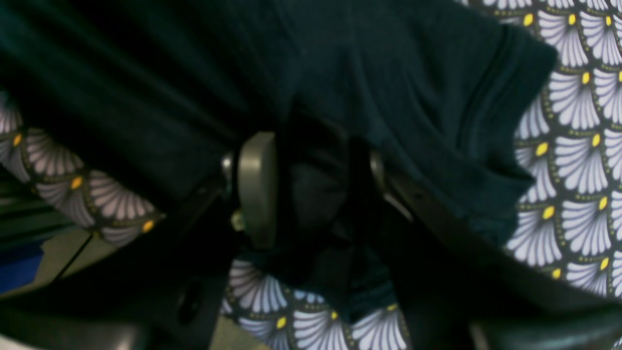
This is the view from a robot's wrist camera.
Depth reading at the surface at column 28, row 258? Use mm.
around 267 mm
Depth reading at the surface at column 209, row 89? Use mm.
around 102 mm
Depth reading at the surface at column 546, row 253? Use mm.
around 120 mm
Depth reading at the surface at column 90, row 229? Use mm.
around 122 mm
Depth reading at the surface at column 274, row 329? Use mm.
around 124 mm
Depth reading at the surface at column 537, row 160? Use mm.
around 117 mm
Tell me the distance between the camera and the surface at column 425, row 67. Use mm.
around 99 mm
